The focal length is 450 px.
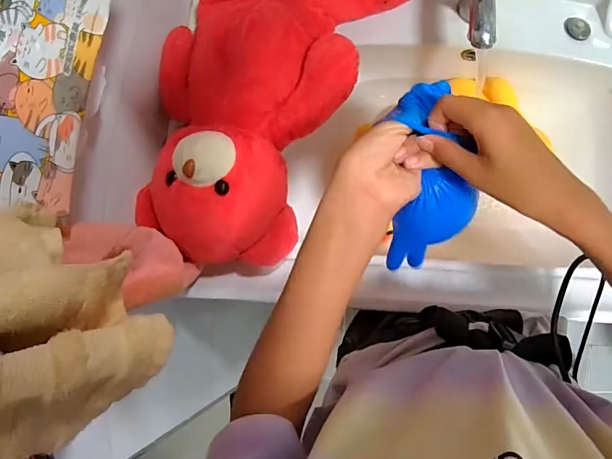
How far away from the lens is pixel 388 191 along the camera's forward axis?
0.990 ft

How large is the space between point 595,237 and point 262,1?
1.442 ft

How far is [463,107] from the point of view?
0.277 meters

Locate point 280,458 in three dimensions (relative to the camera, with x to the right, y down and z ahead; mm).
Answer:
(-21, 142, 253)

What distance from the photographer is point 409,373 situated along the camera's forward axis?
30.8cm

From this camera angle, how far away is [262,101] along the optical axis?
1.636 ft

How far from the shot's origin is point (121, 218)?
0.516 meters

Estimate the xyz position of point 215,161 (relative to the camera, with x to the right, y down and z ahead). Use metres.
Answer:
(-0.099, -0.074, 0.472)

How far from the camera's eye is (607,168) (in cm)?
51.3

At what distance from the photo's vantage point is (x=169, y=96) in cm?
53.9

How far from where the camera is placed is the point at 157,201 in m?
0.507

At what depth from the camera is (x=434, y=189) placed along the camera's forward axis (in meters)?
0.328

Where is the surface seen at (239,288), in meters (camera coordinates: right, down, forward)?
(-0.085, 0.073, 0.556)
